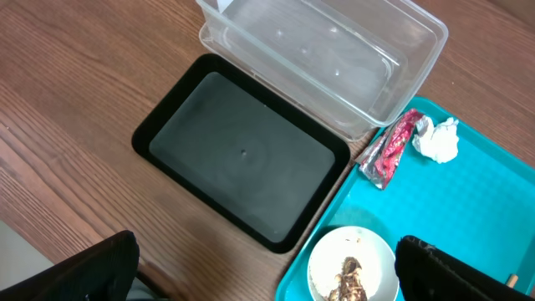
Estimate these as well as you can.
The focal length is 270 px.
For the bowl near (349, 242) to line up with the gripper, a person would need to move it in this view to the left.
The bowl near (349, 242) is the target; the vertical direction the red wrapper needs to travel in the image is down.
From the red wrapper, the jaws are off to the left as seen in the photo.
